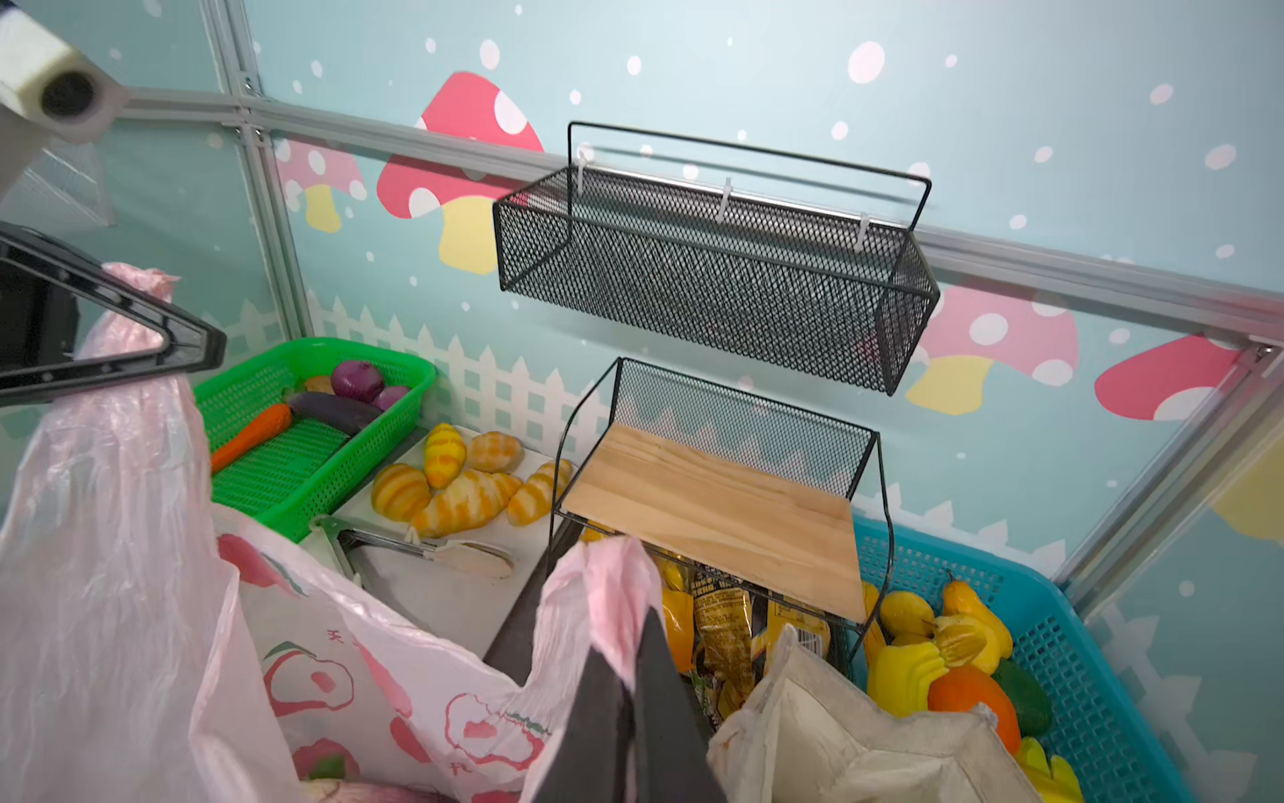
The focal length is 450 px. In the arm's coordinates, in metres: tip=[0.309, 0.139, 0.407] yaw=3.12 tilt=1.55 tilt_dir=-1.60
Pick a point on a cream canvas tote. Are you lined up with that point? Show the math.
Cream canvas tote: pixel (833, 730)
Spot straight below the gripper: (626, 640)
Gap right in the picture ≈ 0.142 m
Gap up in the picture ≈ 0.077 m (measured in the arm's xy plane; from this camera angle, the point appears below the landing spot)
Picture right, in the arm's axes = (cos(yaw), sin(yaw)) = (cos(3.12), sin(3.12)) = (-1.000, 0.022)
Picture up, in the arm's axes = (-sin(yaw), cos(yaw)) = (-0.022, -1.000)
Move = gap right × picture right + gap up × picture up = 0.142 × (-1.000, 0.022) + 0.077 × (-0.022, -1.000) = (-0.144, -0.074) m
New position = tip + move = (0.309, 0.139) + (-0.144, -0.074) = (0.165, 0.065) m
Length of the move = √((-0.144)² + (-0.074)²) = 0.162 m
Lined up (within 0.02 m)? 0.162 ≥ 0.02, so no
